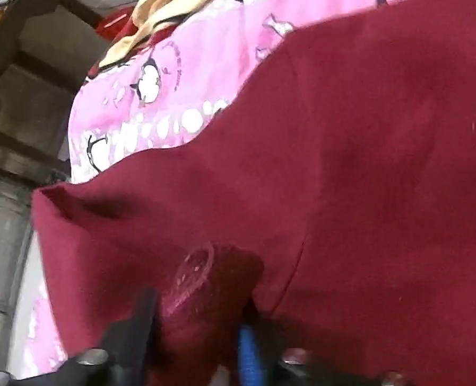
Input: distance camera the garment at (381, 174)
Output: about 11.9 cm
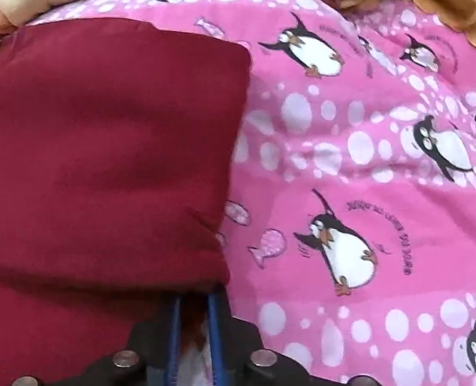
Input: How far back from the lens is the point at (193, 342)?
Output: about 12.3 cm
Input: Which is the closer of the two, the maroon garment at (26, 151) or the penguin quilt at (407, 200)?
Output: the maroon garment
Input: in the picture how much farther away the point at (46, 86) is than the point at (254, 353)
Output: about 6.7 cm
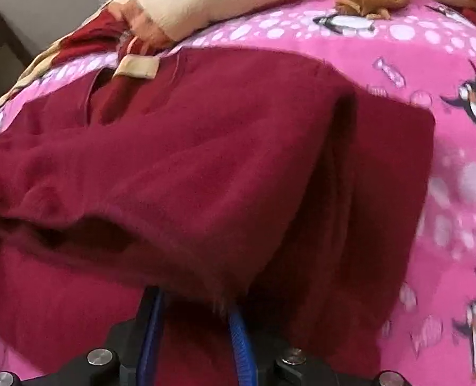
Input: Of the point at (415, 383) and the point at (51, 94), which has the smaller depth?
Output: the point at (415, 383)
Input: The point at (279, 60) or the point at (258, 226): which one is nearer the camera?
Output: the point at (258, 226)
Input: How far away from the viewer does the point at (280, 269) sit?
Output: about 11.1 cm
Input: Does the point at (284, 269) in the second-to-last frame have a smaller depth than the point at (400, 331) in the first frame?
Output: no
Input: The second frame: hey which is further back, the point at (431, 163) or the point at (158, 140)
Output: the point at (431, 163)
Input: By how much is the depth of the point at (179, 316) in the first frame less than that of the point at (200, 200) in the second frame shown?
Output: 3.0 cm
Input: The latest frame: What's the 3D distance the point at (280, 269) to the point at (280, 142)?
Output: about 4.3 cm
